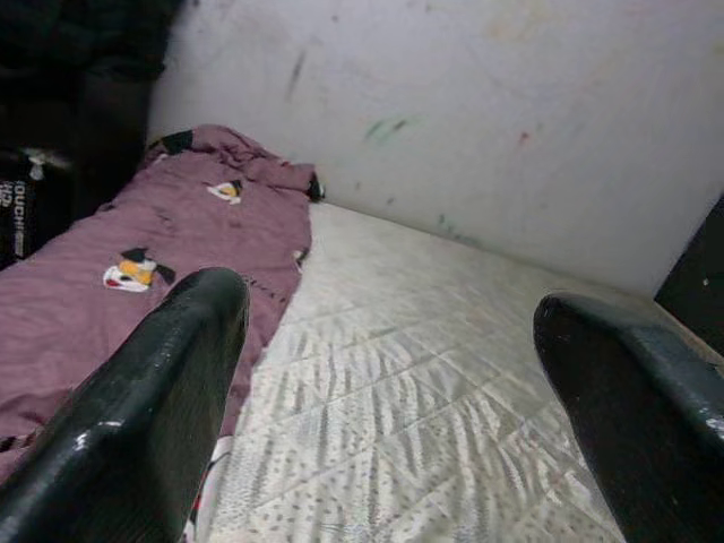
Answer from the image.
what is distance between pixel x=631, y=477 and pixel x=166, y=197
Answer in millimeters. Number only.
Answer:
1110
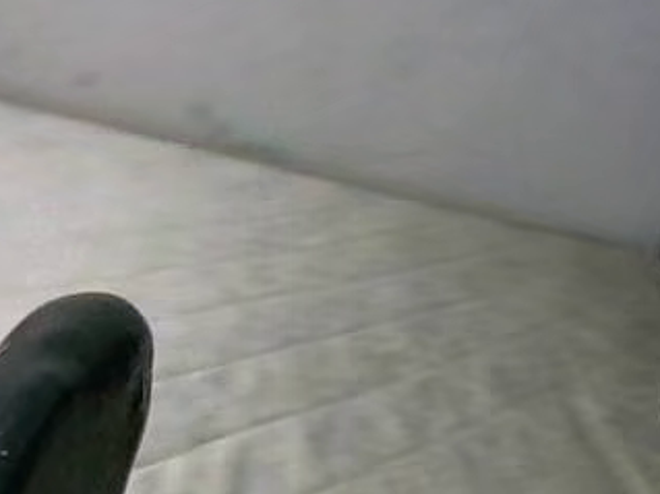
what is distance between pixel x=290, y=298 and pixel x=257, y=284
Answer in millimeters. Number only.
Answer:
45
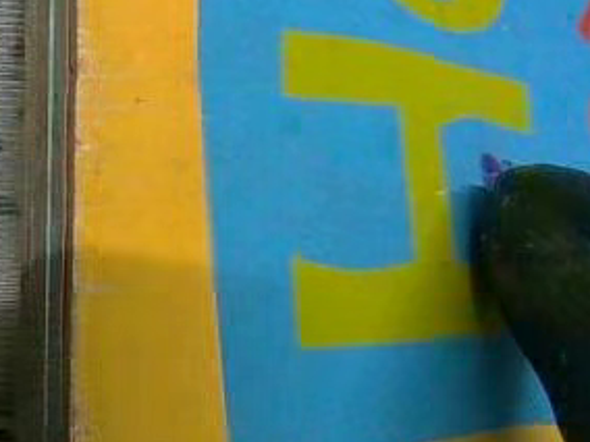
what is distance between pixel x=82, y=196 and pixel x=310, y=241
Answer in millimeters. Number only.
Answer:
27
